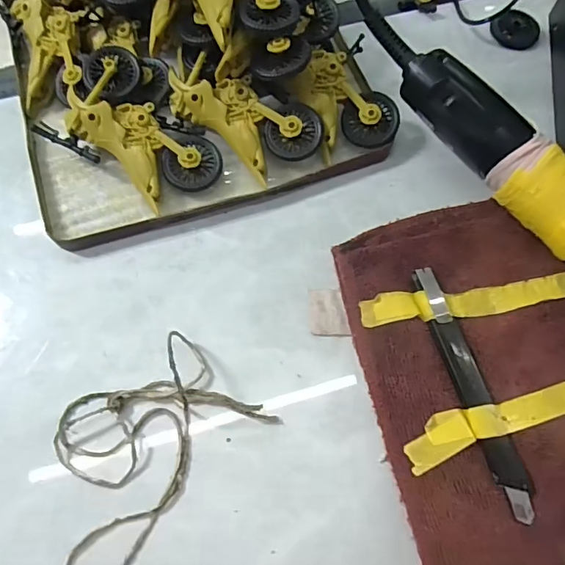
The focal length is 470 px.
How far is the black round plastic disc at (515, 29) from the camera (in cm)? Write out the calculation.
Edges: (489, 29), (540, 29)
Real size across the view ~ 4.0 cm
Size in the image = 540 - 489 = 51 px
Distance from the camera = focal length * real size / size in the image = 470 * 4.0 / 51 = 36.9 cm
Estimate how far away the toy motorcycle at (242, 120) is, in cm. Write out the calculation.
Edges: (195, 62), (302, 134)
Real size across the view ~ 8.8 cm
Size in the image = sqrt((302 - 195)**2 + (134 - 62)**2) = 129 px
Distance from the camera = focal length * real size / size in the image = 470 * 8.8 / 129 = 32.1 cm
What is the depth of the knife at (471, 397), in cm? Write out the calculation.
Edges: (416, 270), (533, 522)
Real size across the view ~ 15.3 cm
Size in the image = sqrt((533 - 416)**2 + (522 - 270)**2) = 278 px
Distance from the camera = focal length * real size / size in the image = 470 * 15.3 / 278 = 25.9 cm
